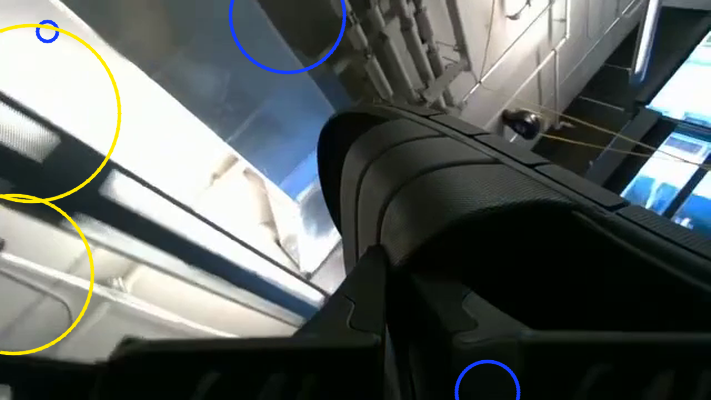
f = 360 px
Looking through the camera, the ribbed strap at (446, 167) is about 0.4ft away.
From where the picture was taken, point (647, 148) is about 12.0ft away.
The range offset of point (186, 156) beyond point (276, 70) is 1.6ft.
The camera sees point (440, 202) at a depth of 0.3ft.
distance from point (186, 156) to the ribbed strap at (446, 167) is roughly 6.0ft
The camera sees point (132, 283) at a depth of 5.9ft.
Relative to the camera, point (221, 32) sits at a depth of 3.5ft.
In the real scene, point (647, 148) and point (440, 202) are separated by 15.1ft, point to point.
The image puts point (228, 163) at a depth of 6.1ft.
